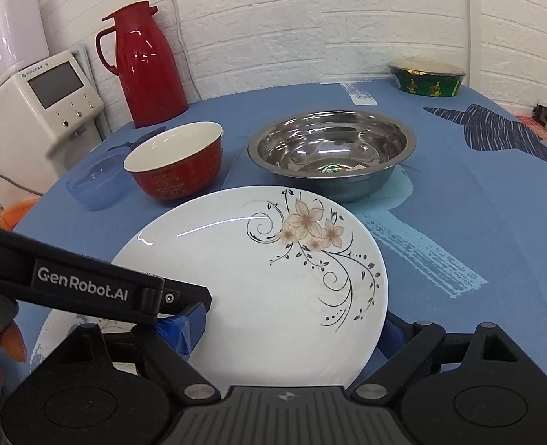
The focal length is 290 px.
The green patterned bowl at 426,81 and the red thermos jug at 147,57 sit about 56.3 cm from each other.
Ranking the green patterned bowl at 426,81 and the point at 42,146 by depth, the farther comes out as the point at 42,146.
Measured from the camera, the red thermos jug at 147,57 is 52.0 cm away.
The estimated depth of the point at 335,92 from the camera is 52.3 cm.
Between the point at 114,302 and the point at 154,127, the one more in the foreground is the point at 114,302.
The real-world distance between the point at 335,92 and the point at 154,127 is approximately 37.8 cm.
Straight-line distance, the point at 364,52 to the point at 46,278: 68.7 cm.
